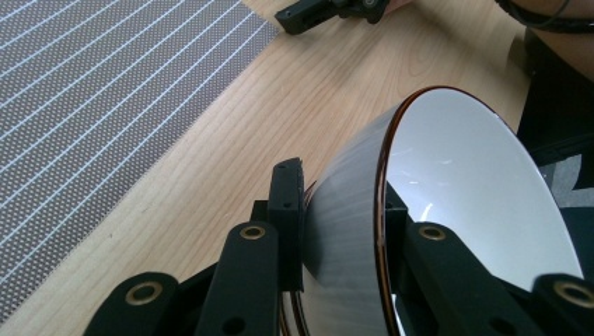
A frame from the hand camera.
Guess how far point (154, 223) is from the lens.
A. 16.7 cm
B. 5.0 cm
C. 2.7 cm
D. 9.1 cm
A.

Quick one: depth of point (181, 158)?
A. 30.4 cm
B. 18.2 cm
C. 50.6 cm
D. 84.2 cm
B.

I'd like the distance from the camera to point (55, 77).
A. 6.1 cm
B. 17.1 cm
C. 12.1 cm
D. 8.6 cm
B.

